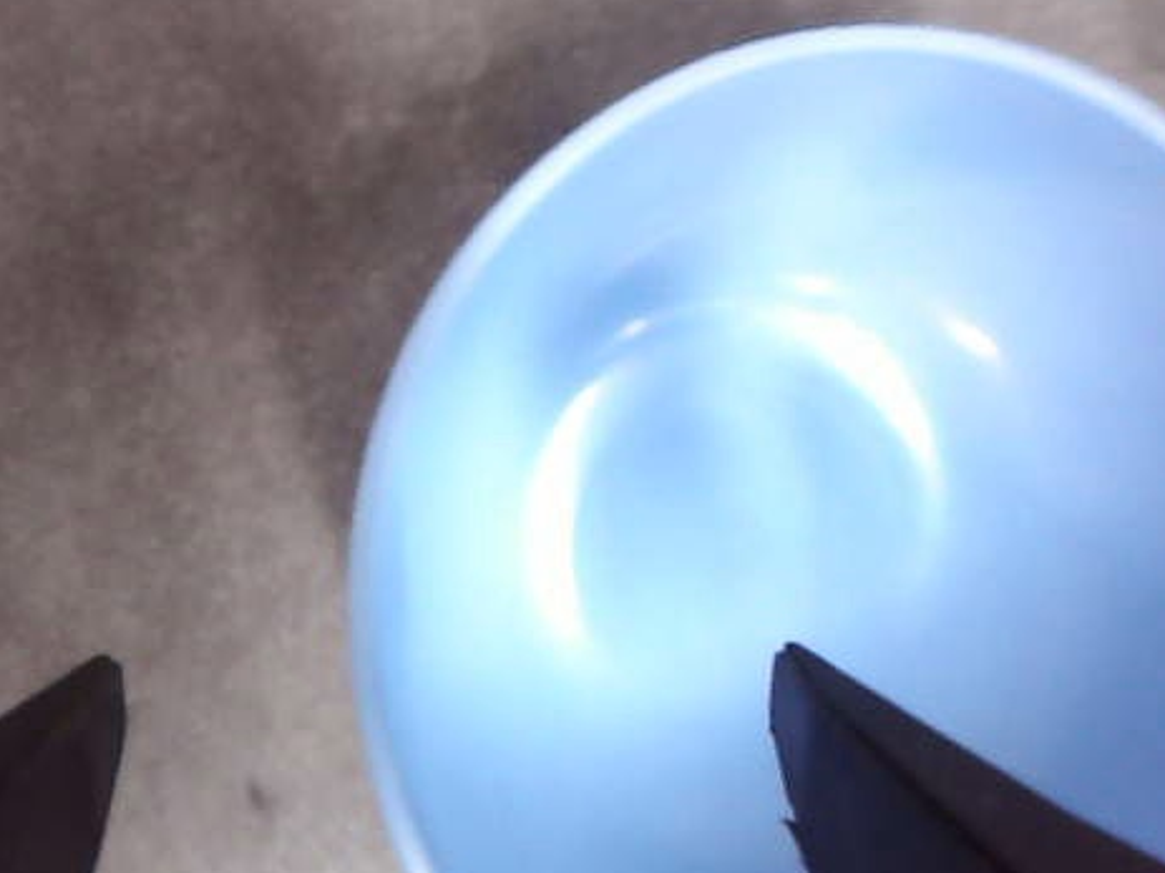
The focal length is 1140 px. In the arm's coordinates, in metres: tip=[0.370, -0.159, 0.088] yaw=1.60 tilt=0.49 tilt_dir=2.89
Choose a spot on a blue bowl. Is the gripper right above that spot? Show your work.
Blue bowl: pixel (839, 355)
Where the gripper would land: (434, 660)
Gap right in the image ≈ 0.067 m
Gap up in the image ≈ 0.043 m
Image right, in the arm's axes = (cos(yaw), sin(yaw)) = (cos(1.60), sin(1.60)) = (-0.029, 1.000)
Image up, in the arm's axes = (-sin(yaw), cos(yaw)) = (-1.000, -0.029)
Move = gap right * image right + gap up * image up = 0.067 * (-0.029, 1.000) + 0.043 * (-1.000, -0.029) = (-0.045, 0.066) m
Target = tip + move = (0.370, -0.159) + (-0.045, 0.066) = (0.325, -0.093) m
Distance to move = sqrt((-0.045)^2 + 0.066^2) = 0.080 m
Lined up (within 0.02 m)? 0.080 >= 0.02, so no
